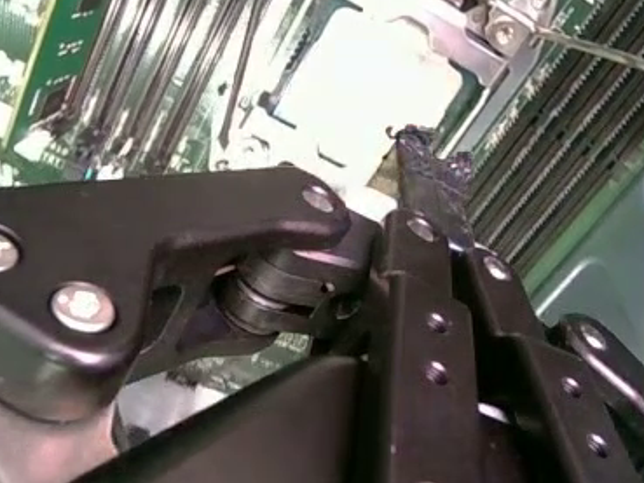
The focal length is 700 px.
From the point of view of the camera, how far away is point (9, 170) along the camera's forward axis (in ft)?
0.76

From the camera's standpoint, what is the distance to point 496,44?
0.635ft

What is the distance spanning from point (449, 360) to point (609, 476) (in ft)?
0.07

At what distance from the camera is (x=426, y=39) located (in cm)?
19.4

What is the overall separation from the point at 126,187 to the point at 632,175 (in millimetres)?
178

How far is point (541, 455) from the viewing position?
82mm

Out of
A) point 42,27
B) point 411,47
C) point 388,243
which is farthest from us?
point 411,47

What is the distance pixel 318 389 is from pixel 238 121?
144 millimetres

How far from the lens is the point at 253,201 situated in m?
0.10

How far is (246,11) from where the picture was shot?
0.20 meters

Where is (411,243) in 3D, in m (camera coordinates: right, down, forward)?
(0.015, 0.000, 0.113)

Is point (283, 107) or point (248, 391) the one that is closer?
point (248, 391)

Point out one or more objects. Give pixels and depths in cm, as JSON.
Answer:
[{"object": "cpu", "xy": [367, 84], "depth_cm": 20.1}, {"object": "thin metal lever", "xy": [618, 54], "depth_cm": 15.3}]

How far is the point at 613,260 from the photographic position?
0.22 m

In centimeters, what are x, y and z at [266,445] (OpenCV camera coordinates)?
(-0.6, 2.1, 7.2)

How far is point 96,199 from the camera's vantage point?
0.09m

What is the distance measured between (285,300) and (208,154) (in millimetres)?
125

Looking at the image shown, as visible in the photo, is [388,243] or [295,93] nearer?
[388,243]
